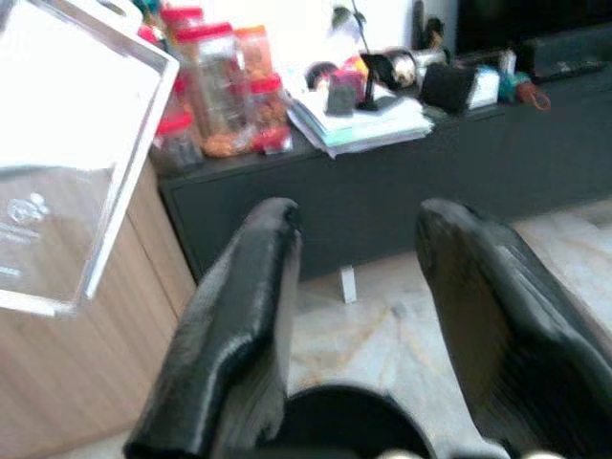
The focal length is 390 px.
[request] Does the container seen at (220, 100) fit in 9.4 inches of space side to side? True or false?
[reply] true
